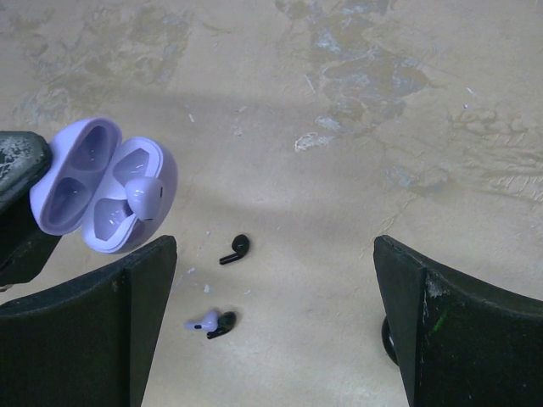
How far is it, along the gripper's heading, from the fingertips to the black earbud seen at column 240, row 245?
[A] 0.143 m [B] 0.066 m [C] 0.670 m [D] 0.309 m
B
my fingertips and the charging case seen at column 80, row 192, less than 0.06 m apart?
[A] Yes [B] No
B
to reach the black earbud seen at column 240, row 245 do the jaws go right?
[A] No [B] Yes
A
